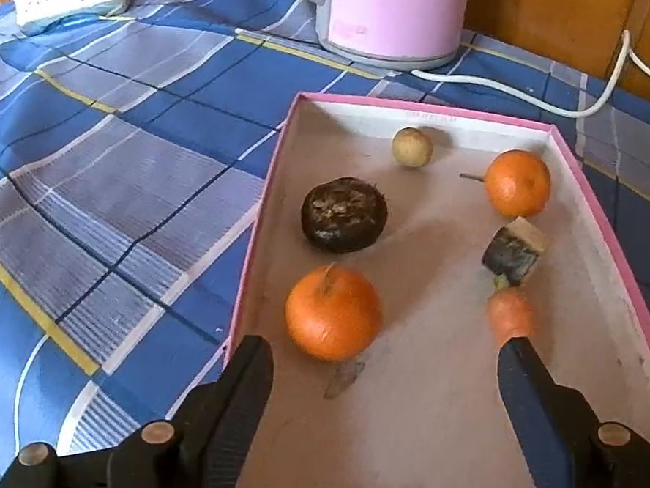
[request] Is the dark fruit at 344,211 slimmer than 7 cm? (yes/no)
[reply] yes
[request] If the robot picked up the grey chunk, which horizontal direction would it need to carry it to reach the tan ball?
[reply] left
[request] Compared with the grey chunk, which side is the dark fruit at 344,211 on in the image, left or right?
[reply] left
[request] Which direction, right or left, gets the carrot over to the dark fruit at 344,211?
[reply] left
[request] If you start at the grey chunk and move toward the tan ball in the picture, do you go down or up?
[reply] up
